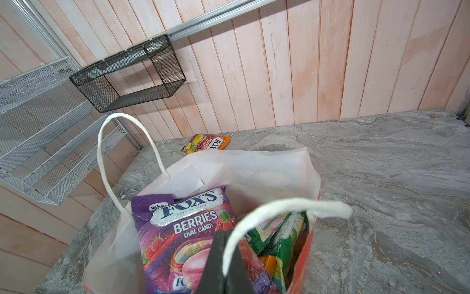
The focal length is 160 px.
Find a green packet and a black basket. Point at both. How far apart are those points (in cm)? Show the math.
Green packet: at (258, 236), depth ≈ 22.3 cm
Black basket: at (88, 80), depth ≈ 53.1 cm
Gap in the image plane ≈ 57.4 cm
Depth gap = 53.1 − 22.3 = 30.8 cm
Straight-line distance = √(gap in the image plane² + depth gap²) = √(57.4² + 30.8²) = 65.1 cm
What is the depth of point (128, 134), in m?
0.829
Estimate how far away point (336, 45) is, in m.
0.429
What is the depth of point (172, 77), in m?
0.604
